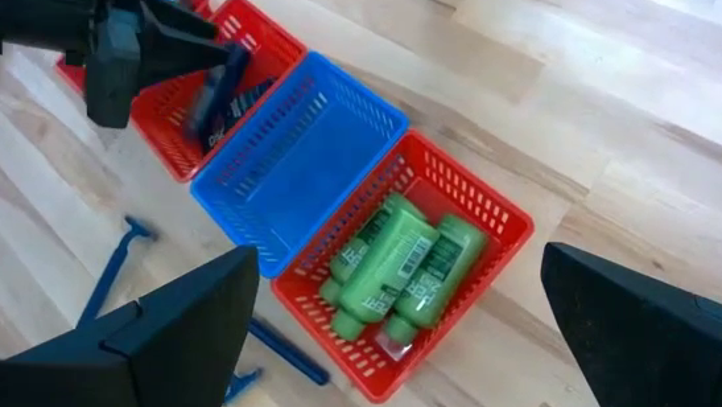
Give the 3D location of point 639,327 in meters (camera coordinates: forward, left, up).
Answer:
(0.075, -0.049, -0.022)

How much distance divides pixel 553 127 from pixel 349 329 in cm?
21.9

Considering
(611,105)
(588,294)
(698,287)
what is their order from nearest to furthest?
(588,294)
(698,287)
(611,105)

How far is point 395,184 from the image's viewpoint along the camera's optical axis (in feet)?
1.106

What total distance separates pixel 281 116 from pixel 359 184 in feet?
0.350

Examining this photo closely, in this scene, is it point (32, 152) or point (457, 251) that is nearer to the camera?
point (457, 251)

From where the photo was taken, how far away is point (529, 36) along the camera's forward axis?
35.6 centimetres

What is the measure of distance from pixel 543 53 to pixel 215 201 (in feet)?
0.970

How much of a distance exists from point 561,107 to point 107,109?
1.038 ft

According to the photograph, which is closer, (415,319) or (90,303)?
(415,319)

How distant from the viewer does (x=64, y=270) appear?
0.439 metres

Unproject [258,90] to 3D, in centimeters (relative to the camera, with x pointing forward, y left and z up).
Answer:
(38.8, 9.2, 10.1)

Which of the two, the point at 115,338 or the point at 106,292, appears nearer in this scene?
the point at 115,338

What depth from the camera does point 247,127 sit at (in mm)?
344

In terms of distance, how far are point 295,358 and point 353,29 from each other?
0.298 meters

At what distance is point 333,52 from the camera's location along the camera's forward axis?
0.410m

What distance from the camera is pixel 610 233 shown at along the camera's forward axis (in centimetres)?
30.2

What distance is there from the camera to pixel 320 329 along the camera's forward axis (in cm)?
29.3

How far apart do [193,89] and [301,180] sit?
0.492ft

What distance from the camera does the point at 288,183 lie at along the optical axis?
0.385 meters

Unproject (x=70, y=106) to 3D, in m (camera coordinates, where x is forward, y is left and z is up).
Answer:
(0.499, 0.334, 0.112)

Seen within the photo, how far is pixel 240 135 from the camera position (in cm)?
34.4

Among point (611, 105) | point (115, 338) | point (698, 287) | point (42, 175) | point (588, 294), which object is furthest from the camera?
point (42, 175)
